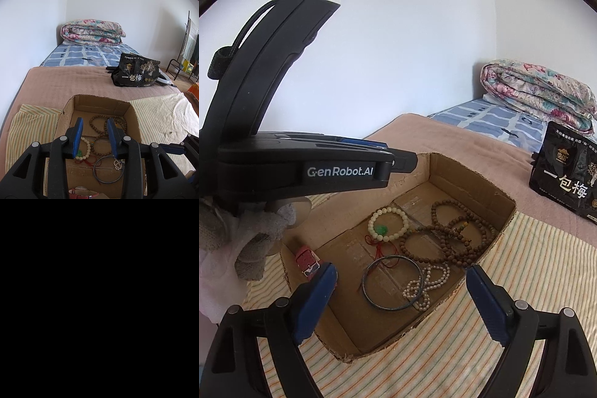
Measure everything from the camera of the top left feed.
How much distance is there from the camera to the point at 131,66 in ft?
1.193

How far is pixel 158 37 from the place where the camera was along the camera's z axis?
1320 millimetres

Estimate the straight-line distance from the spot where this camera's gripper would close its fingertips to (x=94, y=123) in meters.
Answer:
0.126

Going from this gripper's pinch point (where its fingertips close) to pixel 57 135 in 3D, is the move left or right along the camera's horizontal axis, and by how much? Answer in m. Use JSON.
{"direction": "left", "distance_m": 0.075}

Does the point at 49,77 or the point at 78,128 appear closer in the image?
the point at 78,128

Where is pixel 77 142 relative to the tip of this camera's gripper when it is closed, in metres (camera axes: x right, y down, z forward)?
(-0.013, 0.010, -0.051)

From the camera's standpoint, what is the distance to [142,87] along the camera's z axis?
1.454ft

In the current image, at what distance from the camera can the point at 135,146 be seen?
2.65 inches

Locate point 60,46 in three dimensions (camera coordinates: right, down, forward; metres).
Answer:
(-0.414, -0.568, 0.835)

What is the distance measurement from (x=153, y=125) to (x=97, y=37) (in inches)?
39.88

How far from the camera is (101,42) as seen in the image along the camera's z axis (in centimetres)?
94.1

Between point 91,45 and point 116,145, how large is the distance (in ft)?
3.557

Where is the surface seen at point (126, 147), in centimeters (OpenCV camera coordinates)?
(2.3, 4.1, 7.1)

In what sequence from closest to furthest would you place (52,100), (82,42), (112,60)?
1. (52,100)
2. (112,60)
3. (82,42)

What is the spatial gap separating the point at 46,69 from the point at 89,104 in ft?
1.098

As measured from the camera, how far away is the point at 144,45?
4.841 feet

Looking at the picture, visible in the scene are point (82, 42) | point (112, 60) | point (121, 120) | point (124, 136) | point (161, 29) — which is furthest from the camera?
point (161, 29)

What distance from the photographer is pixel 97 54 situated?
2.317ft

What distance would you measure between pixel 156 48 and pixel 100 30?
1.425 m

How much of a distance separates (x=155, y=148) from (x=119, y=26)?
3.791 ft

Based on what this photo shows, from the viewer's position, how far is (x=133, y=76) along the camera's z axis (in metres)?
0.390

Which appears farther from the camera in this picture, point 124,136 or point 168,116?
point 168,116

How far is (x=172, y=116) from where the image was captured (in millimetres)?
319

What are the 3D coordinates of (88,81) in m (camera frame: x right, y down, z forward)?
(-0.049, -0.075, 0.400)

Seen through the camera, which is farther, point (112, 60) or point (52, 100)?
point (112, 60)

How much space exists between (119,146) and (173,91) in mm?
631

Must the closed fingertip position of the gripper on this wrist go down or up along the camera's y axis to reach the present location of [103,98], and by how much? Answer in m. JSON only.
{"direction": "up", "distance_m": 0.035}
